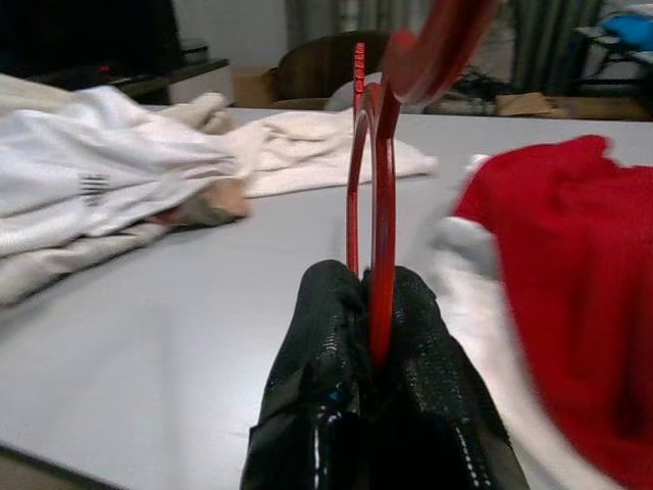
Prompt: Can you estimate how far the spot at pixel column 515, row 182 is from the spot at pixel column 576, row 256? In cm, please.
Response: 9.5cm

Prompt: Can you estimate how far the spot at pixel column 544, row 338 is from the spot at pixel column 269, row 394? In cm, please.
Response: 20.6cm

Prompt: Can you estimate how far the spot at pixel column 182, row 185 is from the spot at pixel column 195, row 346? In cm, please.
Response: 19.5cm

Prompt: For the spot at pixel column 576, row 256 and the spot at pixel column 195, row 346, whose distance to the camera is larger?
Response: The spot at pixel column 195, row 346

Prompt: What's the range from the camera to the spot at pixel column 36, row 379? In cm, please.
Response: 25.4cm

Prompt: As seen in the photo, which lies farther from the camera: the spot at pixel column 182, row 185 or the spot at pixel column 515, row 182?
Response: The spot at pixel column 182, row 185

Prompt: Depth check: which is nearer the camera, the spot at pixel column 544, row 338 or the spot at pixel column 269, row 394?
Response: The spot at pixel column 269, row 394

